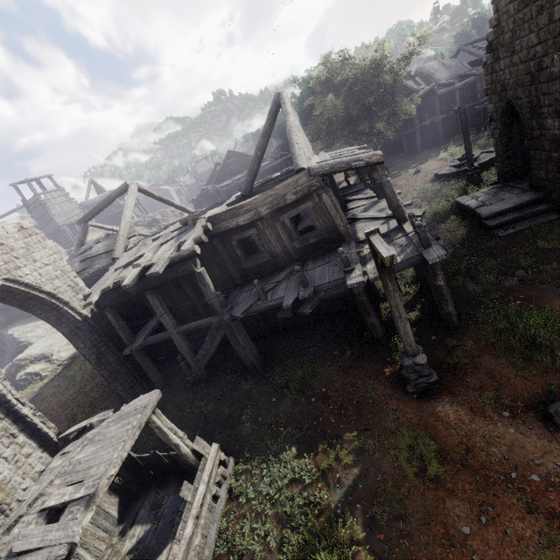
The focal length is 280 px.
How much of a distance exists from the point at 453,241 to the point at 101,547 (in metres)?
16.8

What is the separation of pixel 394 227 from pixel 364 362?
4.91 meters

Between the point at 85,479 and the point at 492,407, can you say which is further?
the point at 492,407

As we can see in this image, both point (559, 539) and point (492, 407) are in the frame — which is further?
point (492, 407)

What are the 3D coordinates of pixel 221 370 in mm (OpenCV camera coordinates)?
(-2489, 3874, 11977)

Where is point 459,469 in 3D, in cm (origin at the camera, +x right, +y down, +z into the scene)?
(376, 396, 586)

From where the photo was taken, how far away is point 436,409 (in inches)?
272

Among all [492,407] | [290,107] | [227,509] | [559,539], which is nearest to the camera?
[559,539]

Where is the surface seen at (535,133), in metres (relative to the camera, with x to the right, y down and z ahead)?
(10.45, -6.00, 11.47)

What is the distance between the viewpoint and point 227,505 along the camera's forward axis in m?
6.92

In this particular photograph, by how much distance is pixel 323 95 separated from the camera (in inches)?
931

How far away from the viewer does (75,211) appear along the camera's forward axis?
3394cm

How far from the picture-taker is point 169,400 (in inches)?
455

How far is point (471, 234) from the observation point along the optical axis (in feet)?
43.5

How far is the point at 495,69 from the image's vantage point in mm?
12523

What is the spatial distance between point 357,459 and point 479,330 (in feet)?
17.1

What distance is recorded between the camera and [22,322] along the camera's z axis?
22.9m

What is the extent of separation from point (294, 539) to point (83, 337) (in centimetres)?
1021

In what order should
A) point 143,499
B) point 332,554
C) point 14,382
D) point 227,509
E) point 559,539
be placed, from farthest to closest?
1. point 14,382
2. point 143,499
3. point 227,509
4. point 332,554
5. point 559,539

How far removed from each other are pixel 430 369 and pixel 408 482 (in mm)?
2578

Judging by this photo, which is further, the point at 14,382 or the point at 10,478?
the point at 14,382

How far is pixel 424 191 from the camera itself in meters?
20.5

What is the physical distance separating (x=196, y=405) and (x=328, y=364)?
204 inches
